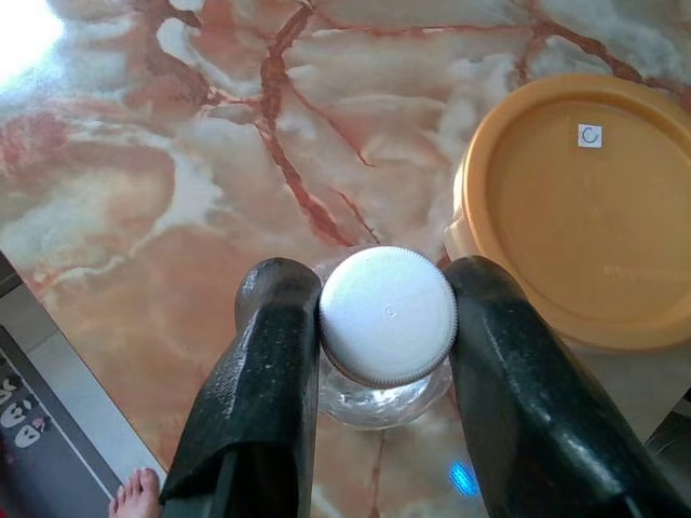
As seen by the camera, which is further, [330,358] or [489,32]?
[489,32]

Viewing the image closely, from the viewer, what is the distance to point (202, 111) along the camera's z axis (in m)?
0.25

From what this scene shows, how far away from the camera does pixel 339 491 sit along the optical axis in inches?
7.82

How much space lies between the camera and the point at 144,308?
8.62 inches

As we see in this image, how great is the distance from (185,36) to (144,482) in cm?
84.9

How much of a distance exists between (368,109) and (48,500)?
0.99m

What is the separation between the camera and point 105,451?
0.86 metres

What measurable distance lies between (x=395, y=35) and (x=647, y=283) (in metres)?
0.20

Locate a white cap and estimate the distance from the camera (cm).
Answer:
(387, 315), 8.5 cm

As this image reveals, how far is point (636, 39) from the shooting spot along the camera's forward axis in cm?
28.9

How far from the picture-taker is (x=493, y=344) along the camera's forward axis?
0.07 m

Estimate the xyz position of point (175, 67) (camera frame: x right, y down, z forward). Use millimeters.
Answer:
(-105, -112, 262)

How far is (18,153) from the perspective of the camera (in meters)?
0.24

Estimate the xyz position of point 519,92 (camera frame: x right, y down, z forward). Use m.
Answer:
(0.075, -0.073, 0.196)

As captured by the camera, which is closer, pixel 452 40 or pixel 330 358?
pixel 330 358

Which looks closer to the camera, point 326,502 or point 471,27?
point 326,502

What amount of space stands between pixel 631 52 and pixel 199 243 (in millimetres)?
294

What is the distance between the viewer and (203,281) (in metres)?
0.22
